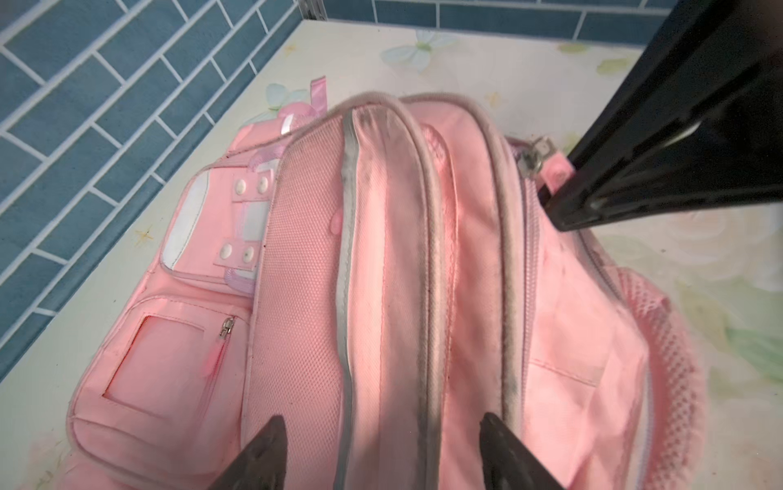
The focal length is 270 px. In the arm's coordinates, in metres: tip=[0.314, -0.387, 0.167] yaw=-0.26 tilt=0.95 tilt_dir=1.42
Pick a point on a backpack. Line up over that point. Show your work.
Backpack: pixel (365, 293)
Going straight down, the gripper lands at: (391, 416)
Error right in the picture: about -0.009 m
Error up in the picture: about 0.046 m
Picture right, in the arm's axes = (cos(yaw), sin(yaw)) = (cos(-0.26), sin(-0.26)) = (0.966, -0.257)
Picture up, in the arm's axes = (-sin(yaw), cos(yaw)) = (0.257, 0.966)
Move = error right * picture right + error up * picture up = -0.009 * (0.966, -0.257) + 0.046 * (0.257, 0.966) = (0.003, 0.047) m
Goal = tip + move = (0.314, -0.387) + (0.003, 0.047) = (0.317, -0.340) m
Length of the move = sqrt(0.003^2 + 0.047^2) = 0.047 m
Already lined up (within 0.02 m)? 0.047 >= 0.02, so no
